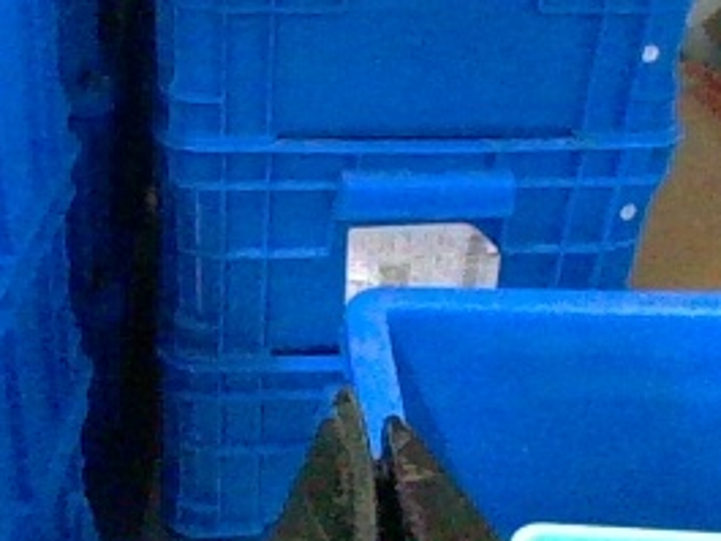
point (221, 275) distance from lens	26.2 inches.
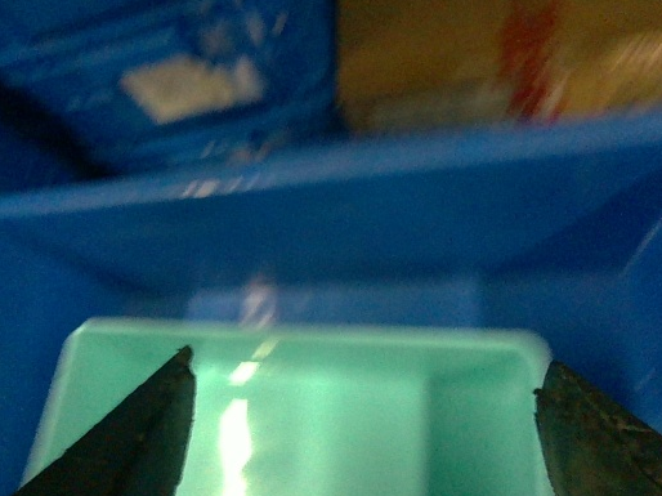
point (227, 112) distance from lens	21.5 inches.
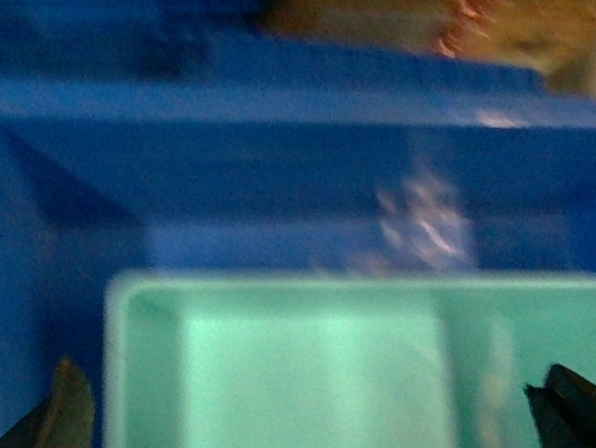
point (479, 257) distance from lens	18.7 inches.
